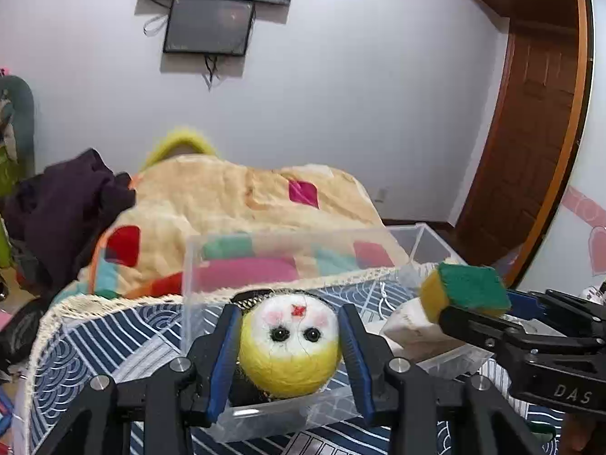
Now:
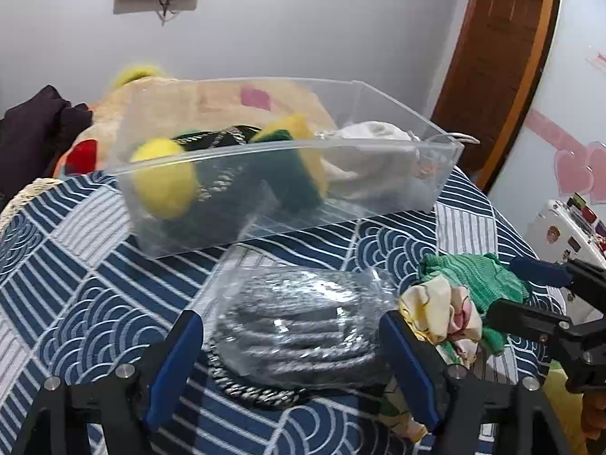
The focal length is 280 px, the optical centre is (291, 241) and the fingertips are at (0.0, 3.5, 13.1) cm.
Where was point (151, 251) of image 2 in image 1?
[220, 434]
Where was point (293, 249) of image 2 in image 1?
[351, 436]
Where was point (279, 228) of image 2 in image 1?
[340, 414]
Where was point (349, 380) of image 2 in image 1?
out of view
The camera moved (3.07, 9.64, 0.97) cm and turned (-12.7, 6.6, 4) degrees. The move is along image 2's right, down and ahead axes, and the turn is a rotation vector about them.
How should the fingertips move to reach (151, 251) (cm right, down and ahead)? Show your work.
Same point in image 1: (220, 434)
Lens distortion: too large to triangulate
Estimated depth: about 16.1 cm
Right of the camera: about -8.8 cm
Down from the camera: about 0.6 cm
Offset = (right, down, depth) - fingertips = (-8.8, 0.6, 16.1) - (0.0, 3.5, 13.1) = (-8.8, -2.9, 3.0) cm
Between the fingers? no
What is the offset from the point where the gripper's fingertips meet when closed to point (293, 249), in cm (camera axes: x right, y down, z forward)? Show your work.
Same point in image 1: (351, 436)
Lens distortion: too large to triangulate
Estimated depth: about 19.0 cm
Right of the camera = (x - centre x) * depth / focal length = (293 - 291) * 19.0 / 280 = 0.1 cm
Down from the camera = (y - centre y) * depth / focal length = (249 - 241) * 19.0 / 280 = 0.5 cm
Offset = (right, down, depth) - fingertips = (0.1, 0.5, 19.0) - (0.0, 3.5, 13.1) = (0.1, -3.0, 5.9) cm
Between the fingers? no
